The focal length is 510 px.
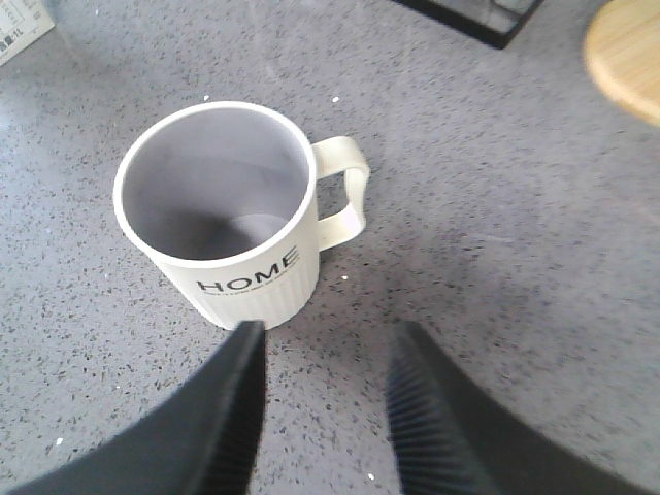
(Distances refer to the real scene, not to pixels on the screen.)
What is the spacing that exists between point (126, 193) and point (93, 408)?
128 mm

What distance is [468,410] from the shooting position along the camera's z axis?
0.08 m

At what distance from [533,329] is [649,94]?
0.608 ft

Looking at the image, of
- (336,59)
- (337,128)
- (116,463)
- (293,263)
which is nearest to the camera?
(116,463)

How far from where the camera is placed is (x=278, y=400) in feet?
0.86

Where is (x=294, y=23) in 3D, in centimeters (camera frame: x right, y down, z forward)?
(-2.5, -16.3, 39.3)

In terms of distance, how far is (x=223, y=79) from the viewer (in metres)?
0.37

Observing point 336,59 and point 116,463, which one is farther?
point 336,59

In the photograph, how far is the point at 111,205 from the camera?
12.77 inches

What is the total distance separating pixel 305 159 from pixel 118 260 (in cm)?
15.2

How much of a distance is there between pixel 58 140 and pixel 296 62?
6.87 inches

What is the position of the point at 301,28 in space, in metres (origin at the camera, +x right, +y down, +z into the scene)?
(-0.019, -0.158, 0.390)

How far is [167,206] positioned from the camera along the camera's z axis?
0.24m

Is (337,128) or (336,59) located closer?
(337,128)

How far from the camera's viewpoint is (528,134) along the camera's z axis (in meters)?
0.34

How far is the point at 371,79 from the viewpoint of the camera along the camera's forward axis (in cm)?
36.4

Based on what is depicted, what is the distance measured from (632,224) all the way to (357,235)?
0.16 metres

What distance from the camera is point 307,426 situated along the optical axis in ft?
0.84

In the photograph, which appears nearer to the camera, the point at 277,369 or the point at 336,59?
the point at 277,369

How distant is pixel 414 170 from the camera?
0.33 m

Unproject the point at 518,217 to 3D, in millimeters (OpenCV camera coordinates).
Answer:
(116, -11, 309)

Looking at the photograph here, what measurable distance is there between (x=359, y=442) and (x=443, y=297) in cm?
9.1

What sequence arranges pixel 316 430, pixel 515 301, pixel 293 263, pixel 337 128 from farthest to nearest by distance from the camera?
pixel 337 128
pixel 515 301
pixel 316 430
pixel 293 263
